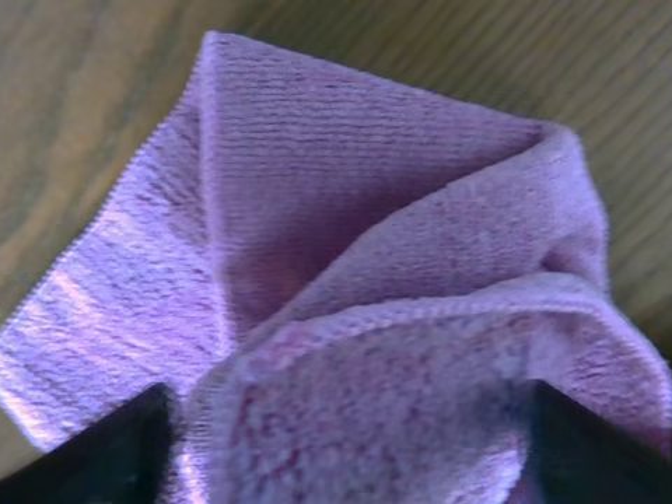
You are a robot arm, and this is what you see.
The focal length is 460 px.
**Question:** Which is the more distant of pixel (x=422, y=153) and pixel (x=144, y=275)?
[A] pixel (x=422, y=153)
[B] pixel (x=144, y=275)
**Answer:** B

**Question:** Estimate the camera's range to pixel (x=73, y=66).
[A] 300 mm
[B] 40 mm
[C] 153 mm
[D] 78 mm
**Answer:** C

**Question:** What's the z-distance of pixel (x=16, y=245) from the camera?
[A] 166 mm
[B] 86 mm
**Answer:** A

